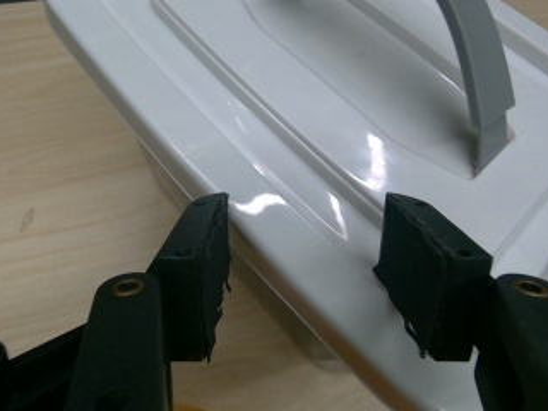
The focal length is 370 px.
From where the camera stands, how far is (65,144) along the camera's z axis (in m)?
0.264

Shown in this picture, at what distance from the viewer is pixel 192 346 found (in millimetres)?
76

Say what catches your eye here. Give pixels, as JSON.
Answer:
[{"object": "grey handle", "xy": [482, 77]}]

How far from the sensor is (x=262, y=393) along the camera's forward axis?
0.205m

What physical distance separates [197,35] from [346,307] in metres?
0.144

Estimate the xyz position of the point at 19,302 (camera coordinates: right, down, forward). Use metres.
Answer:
(-0.146, 0.056, 0.213)

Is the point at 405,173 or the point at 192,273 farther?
the point at 405,173

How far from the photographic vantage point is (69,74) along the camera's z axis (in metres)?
0.295

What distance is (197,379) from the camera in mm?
204

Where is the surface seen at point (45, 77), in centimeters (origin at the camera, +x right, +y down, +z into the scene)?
(-17.9, -10.0, 29.0)

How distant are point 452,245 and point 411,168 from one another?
0.290 feet

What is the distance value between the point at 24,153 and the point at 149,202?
0.096 metres

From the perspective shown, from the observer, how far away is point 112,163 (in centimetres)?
26.1

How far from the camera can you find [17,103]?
276mm

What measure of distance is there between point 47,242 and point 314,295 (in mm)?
200

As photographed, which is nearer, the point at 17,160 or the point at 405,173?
the point at 405,173

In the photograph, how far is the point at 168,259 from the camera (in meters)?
0.073

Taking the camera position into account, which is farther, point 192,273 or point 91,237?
point 91,237
